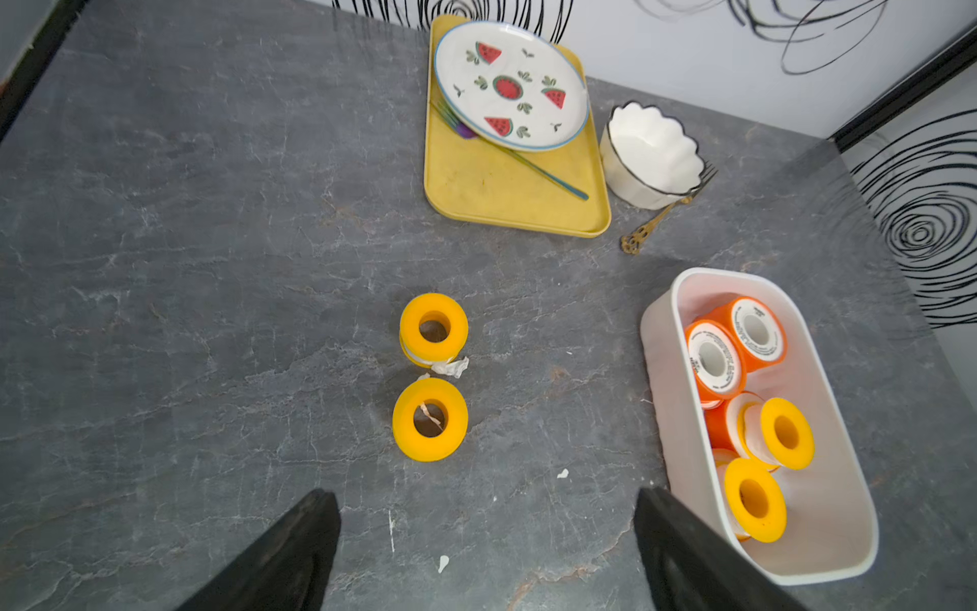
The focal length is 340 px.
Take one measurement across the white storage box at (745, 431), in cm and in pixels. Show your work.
Real span ≈ 17.6 cm
Edges: (665, 462), (834, 399)
Span in pixels = √((834 − 665)² + (462 − 399)²) = 180 px
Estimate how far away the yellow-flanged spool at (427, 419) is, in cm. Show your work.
Real span ≈ 5.7 cm
Edges: (393, 419), (467, 419)
Span in pixels = 467 − 393 = 74 px
Depth = focal length × real span ÷ span in pixels = 340 × 5.7 ÷ 74 = 26.2 cm
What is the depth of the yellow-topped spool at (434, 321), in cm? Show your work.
Real span ≈ 5.8 cm
Edges: (434, 293), (434, 364)
Span in pixels = 364 − 293 = 71 px
Depth = focal length × real span ÷ span in pixels = 340 × 5.8 ÷ 71 = 27.8 cm
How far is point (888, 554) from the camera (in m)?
0.356
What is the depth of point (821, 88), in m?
0.587
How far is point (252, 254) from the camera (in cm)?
29.7
